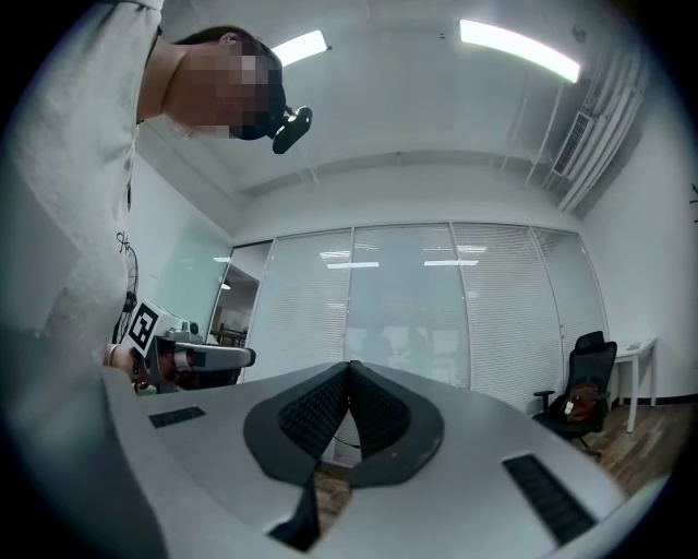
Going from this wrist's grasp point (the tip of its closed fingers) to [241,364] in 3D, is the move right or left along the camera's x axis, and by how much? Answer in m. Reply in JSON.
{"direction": "left", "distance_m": 0.132}

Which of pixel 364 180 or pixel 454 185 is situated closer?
pixel 454 185

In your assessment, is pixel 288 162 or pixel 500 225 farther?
pixel 288 162

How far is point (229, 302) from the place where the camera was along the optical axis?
80.38 inches

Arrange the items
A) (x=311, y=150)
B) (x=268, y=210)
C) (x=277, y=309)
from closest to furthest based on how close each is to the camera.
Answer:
(x=277, y=309) < (x=311, y=150) < (x=268, y=210)

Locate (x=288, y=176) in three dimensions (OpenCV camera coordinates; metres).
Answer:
(-1.014, -1.691, 2.325)

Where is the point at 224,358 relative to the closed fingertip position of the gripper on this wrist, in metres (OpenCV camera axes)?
(-0.146, 0.042, 0.053)

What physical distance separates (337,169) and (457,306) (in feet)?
8.036

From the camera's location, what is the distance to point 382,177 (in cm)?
203.2

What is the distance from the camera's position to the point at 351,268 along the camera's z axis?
1.639 meters

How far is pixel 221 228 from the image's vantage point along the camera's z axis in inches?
83.58

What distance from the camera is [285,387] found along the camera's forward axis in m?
0.073

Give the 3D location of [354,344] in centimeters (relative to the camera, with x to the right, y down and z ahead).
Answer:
(3.5, 55.1, 136.1)

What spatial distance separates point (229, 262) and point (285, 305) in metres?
1.442

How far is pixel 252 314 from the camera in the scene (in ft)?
5.588

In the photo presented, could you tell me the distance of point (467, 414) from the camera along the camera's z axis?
46mm

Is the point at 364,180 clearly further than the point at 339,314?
Yes

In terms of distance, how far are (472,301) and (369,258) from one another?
1043 mm

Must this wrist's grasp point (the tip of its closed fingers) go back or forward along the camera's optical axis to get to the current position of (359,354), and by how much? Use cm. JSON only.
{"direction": "forward", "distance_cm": 121.6}

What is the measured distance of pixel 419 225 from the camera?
164.6 centimetres

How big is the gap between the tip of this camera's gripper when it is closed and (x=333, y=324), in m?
1.410

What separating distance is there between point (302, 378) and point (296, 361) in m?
1.569

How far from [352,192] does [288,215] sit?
947mm

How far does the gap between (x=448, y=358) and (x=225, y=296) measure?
2850mm

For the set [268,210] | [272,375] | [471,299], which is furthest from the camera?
[268,210]

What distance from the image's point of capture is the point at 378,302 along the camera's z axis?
144.9cm

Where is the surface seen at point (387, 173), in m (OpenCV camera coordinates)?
(0.516, -1.504, 2.044)
